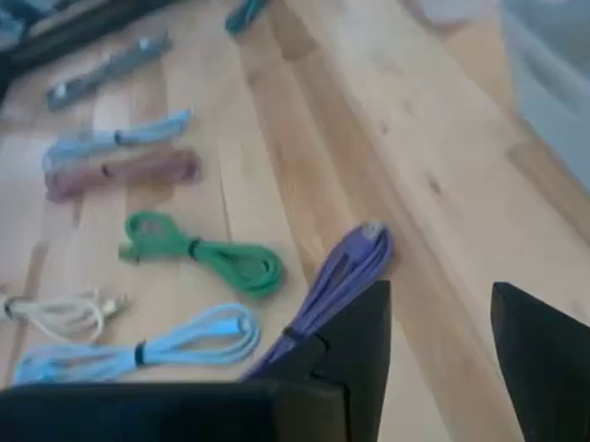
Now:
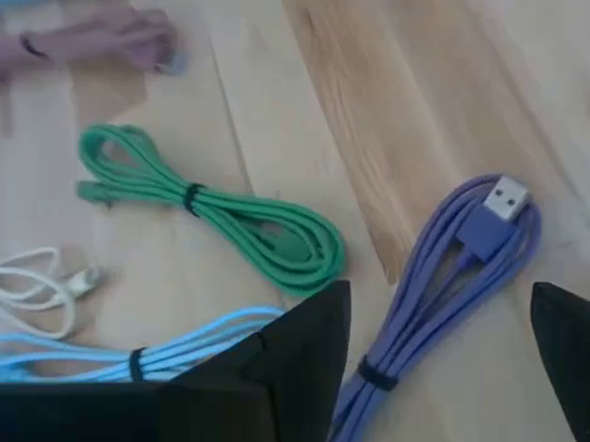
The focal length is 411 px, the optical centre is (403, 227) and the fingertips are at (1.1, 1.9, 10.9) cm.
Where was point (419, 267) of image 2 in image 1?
[325, 273]
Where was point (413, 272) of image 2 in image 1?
[321, 276]
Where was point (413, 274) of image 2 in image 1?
[321, 277]
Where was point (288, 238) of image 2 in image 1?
[251, 265]
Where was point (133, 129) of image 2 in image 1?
[162, 212]
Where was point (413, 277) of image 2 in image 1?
[321, 279]
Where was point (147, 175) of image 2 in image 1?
[167, 236]
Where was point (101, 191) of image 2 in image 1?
[135, 248]
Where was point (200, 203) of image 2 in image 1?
[199, 249]
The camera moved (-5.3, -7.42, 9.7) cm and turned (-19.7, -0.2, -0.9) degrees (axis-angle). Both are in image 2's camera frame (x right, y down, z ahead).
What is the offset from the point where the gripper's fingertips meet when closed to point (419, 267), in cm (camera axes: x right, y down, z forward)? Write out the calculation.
In image 1: (325, 273)
Lens distortion: small
With the camera's turn undone = (325, 273) rotated by (19.7, 0.2, 0.9) degrees = (325, 128)
Shift in y = 128 - 267 = -139 px
Pixels from centre = 128 - 227 = -99 px
Depth = (focal length · move down - pixels from centre · move ahead) / shift = (411 · (-7.42) - (-99) · 9.7) / (-139) = (-3049.62 - (-960.3)) / (-139) = -2089.32 / (-139) = 15.0 cm
Right of the camera = (x - centre x) · depth / focal length = (419 - 403) · 15.0 / 411 = 0.6 cm
Down from the camera = (y - centre y) · depth / focal length = (267 - 227) · 15.0 / 411 = 1.5 cm
Offset = (right, down, depth) - fingertips = (0.6, 1.5, 15.0) - (1.1, 1.9, 10.9) = (-0.5, -0.4, 4.1) cm
Would the fingertips close on that exact spot? no
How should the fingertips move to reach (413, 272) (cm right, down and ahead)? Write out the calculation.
In image 1: (321, 276)
Lens distortion: small
With the camera's turn undone = (321, 276) rotated by (19.7, 0.2, 0.9) degrees = (321, 132)
Shift in y = 132 - 272 = -140 px
Pixels from centre = 132 - 227 = -95 px
Depth = (focal length · move down - pixels from centre · move ahead) / shift = (411 · (-7.42) - (-95) · 9.7) / (-140) = (-3049.62 - (-921.5)) / (-140) = -2128.12 / (-140) = 15.2 cm
Right of the camera = (x - centre x) · depth / focal length = (413 - 403) · 15.2 / 411 = 0.4 cm
Down from the camera = (y - centre y) · depth / focal length = (272 - 227) · 15.2 / 411 = 1.7 cm
Offset = (right, down, depth) - fingertips = (0.4, 1.7, 15.2) - (1.1, 1.9, 10.9) = (-0.7, -0.2, 4.3) cm
Would the fingertips close on that exact spot? no
